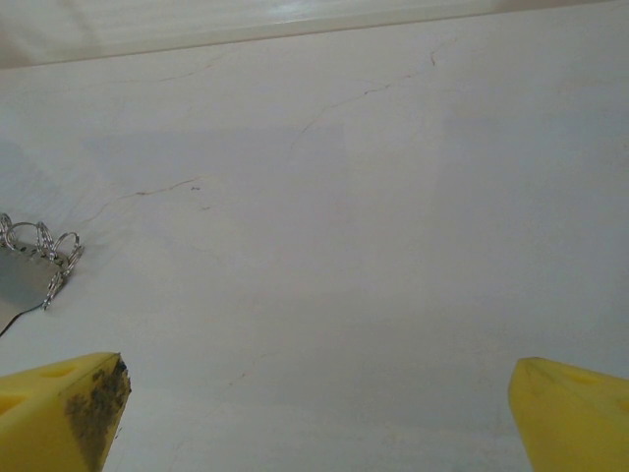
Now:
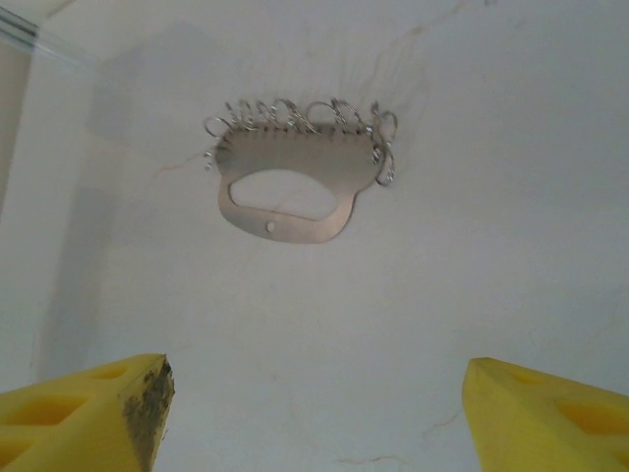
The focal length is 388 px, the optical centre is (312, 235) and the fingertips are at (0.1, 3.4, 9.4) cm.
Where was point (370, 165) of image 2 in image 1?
[46, 289]
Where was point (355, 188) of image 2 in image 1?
[20, 308]
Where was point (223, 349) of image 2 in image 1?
out of view
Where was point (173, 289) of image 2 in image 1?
out of view
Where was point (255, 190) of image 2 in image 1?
out of view
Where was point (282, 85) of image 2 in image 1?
[18, 204]
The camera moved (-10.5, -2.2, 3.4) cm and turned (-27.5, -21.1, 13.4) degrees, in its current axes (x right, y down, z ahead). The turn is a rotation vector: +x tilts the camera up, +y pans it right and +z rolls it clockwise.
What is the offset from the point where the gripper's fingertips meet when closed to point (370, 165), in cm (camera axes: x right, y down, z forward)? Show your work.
Match in image 1: (46, 289)
Lens distortion: small
Without the rotation = (46, 289) rotated by (27.5, 21.1, -13.4) degrees = (214, 141)
Shift in x = 214 - 370 = -156 px
Pixels from centre = 214 - 312 = -98 px
Depth = (focal length * move right - pixels from centre * move ahead) / shift = (388 * (-10.5) - (-98) * 3.4) / (-156) = (-4074 - (-333.2)) / (-156) = -3740.8 / (-156) = 24.0 cm
Right of the camera = (x - centre x) * depth / focal length = (370 - 312) * 24.0 / 388 = 3.6 cm
Down from the camera = (y - centre y) * depth / focal length = (165 - 235) * 24.0 / 388 = -4.3 cm
Offset = (right, down, depth) - fingertips = (3.6, -4.3, 24.0) - (0.1, 3.4, 9.4) = (3.5, -7.7, 14.6) cm
Between the fingers? no
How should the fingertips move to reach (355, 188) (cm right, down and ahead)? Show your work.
Match in image 1: (20, 308)
Lens distortion: small
Without the rotation = (20, 308) rotated by (27.5, 21.1, -13.4) degrees = (203, 162)
Shift in x = 203 - 355 = -152 px
Pixels from centre = 203 - 312 = -109 px
Depth = (focal length * move right - pixels from centre * move ahead) / shift = (388 * (-10.5) - (-109) * 3.4) / (-152) = (-4074 - (-370.6)) / (-152) = -3703.4 / (-152) = 24.4 cm
Right of the camera = (x - centre x) * depth / focal length = (355 - 312) * 24.4 / 388 = 2.7 cm
Down from the camera = (y - centre y) * depth / focal length = (188 - 235) * 24.4 / 388 = -3.0 cm
Offset = (right, down, depth) - fingertips = (2.7, -3.0, 24.4) - (0.1, 3.4, 9.4) = (2.6, -6.4, 15.0) cm
Between the fingers? no
